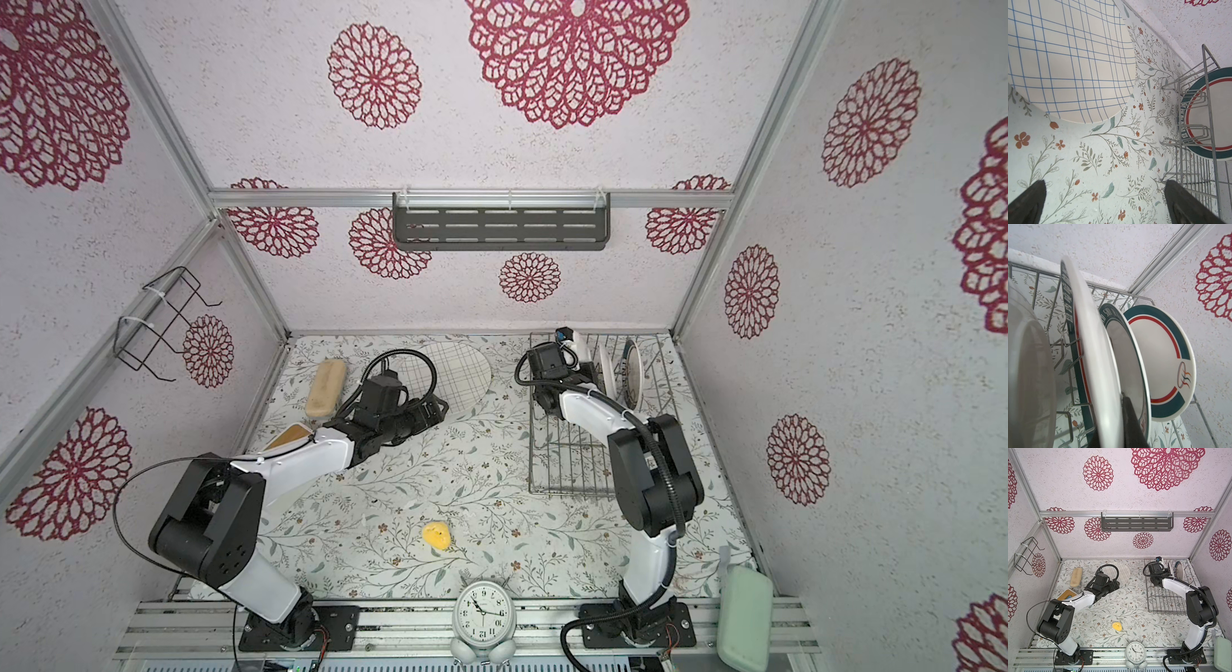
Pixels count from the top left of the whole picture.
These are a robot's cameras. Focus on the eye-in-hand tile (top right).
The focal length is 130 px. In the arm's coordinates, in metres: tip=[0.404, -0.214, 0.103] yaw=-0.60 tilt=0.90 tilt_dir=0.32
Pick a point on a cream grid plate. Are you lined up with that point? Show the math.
Cream grid plate: pixel (1055, 59)
Where the gripper would land if lowered vertically: (1063, 167)
Error right in the image ≈ -0.022 m
Error up in the image ≈ 0.136 m
Image right, in the arm's axes = (cos(yaw), sin(yaw)) = (cos(-0.60), sin(-0.60)) = (0.825, -0.565)
Image up, in the arm's axes = (-sin(yaw), cos(yaw)) = (0.565, 0.825)
Move = error right × image right + error up × image up = -0.022 × (0.825, -0.565) + 0.136 × (0.565, 0.825) = (0.059, 0.125) m
Goal = tip + move = (0.404, -0.214) + (0.059, 0.125) = (0.463, -0.089) m
Length of the move = √(0.059² + 0.125²) = 0.138 m
Lined up (within 0.02 m)? 0.138 ≥ 0.02, so no
